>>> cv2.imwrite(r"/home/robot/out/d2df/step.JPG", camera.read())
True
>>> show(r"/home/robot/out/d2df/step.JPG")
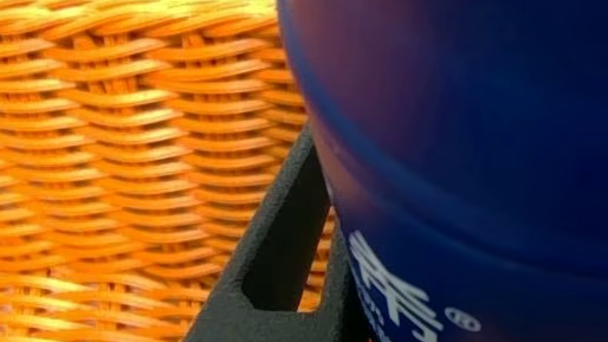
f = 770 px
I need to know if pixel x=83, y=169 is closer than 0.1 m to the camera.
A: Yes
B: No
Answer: B: No
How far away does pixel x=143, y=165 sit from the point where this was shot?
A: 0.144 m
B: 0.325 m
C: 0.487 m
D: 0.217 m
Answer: D: 0.217 m
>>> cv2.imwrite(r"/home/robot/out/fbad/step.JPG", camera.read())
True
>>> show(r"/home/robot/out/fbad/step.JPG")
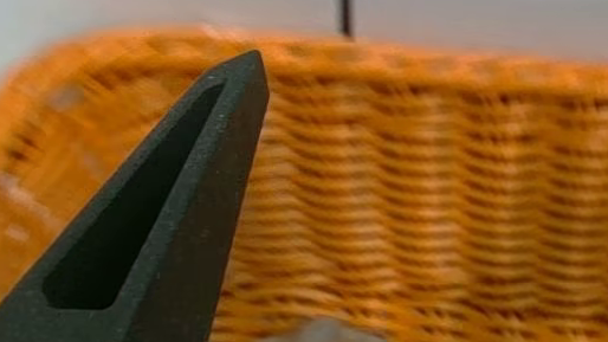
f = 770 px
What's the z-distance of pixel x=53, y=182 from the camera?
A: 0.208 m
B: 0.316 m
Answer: A: 0.208 m
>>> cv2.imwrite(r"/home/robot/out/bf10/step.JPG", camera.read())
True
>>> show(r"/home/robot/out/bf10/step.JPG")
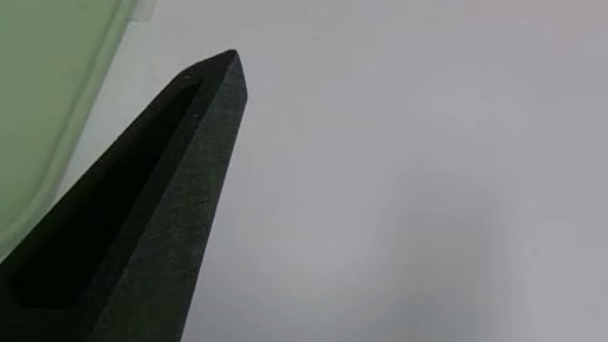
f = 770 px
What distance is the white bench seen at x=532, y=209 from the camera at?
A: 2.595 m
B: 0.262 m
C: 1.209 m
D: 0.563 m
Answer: B: 0.262 m
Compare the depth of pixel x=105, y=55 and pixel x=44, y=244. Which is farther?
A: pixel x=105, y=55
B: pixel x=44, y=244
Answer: A: pixel x=105, y=55
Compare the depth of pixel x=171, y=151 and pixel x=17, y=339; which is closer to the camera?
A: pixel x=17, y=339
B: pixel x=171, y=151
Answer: A: pixel x=17, y=339
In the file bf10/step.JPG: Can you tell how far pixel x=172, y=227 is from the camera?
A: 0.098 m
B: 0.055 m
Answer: A: 0.098 m
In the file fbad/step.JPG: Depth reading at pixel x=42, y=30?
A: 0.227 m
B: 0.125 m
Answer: A: 0.227 m
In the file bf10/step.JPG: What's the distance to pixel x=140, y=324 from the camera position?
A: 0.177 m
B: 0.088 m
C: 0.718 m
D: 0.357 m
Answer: B: 0.088 m
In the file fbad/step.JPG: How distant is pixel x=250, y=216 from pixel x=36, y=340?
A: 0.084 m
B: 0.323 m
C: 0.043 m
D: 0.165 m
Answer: D: 0.165 m
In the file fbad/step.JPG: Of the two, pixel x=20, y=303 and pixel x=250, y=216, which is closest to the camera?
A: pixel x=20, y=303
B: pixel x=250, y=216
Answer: A: pixel x=20, y=303
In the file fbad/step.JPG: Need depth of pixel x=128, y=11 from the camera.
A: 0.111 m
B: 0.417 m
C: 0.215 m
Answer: C: 0.215 m
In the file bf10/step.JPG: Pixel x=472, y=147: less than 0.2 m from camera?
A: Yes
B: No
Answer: B: No
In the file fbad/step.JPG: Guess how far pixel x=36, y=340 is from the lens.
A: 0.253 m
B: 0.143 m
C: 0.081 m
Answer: C: 0.081 m
